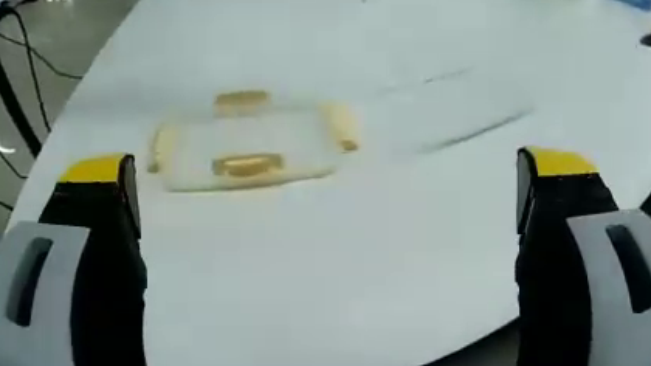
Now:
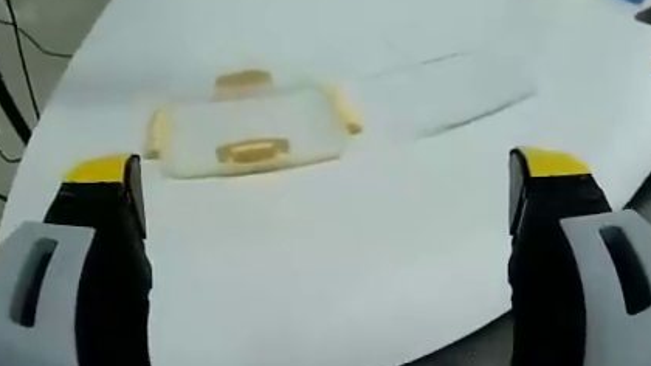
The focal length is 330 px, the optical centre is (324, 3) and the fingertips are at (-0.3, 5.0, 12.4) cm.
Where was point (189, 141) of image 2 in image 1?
[189, 156]
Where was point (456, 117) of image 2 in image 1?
[455, 133]
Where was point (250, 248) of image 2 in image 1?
[241, 257]
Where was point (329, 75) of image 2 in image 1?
[328, 94]
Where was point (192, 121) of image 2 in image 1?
[192, 137]
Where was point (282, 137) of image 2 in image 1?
[276, 152]
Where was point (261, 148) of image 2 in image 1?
[255, 162]
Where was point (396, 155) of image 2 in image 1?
[391, 171]
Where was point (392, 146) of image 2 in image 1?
[390, 163]
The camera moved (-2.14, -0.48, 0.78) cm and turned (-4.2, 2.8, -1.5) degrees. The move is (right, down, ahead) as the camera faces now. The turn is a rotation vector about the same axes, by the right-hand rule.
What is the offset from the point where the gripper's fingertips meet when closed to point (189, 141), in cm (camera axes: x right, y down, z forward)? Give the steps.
Match in image 1: (189, 156)
Lens distortion: too large to triangulate
Depth ≈ 27.9 cm
Right of the camera ≈ -13.0 cm
Down from the camera ≈ 13.3 cm
From the fingertips = (right, down, depth) - fingertips = (-13.0, 13.3, 27.9) - (-0.3, 5.0, 12.4) = (-12.7, 8.3, 15.5) cm
Is that point where the fingertips would close? no
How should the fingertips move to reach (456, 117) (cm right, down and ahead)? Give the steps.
Match in image 1: (455, 133)
Lens distortion: noticeable, but triangulation still works here
Without the rotation = (455, 133) rotated by (4.2, -2.8, 1.5) degrees = (431, 107)
Disparity in x = 431 - 456 = -25 px
Pixels from centre = 431 - 324 = 107 px
Depth = (focal length · move right - pixels from centre · move ahead) / disparity = (330 · (-2.14) - 107 · 0.78) / (-25) = (-706.2 - 83.46) / (-25) = -789.66 / (-25) = 31.6 cm
Right of the camera ≈ 14.0 cm
Down from the camera ≈ 12.1 cm
From the fingertips = (right, down, depth) - fingertips = (14.0, 12.1, 31.6) - (-0.3, 5.0, 12.4) = (14.3, 7.1, 19.2) cm
Is that point where the fingertips would close? no
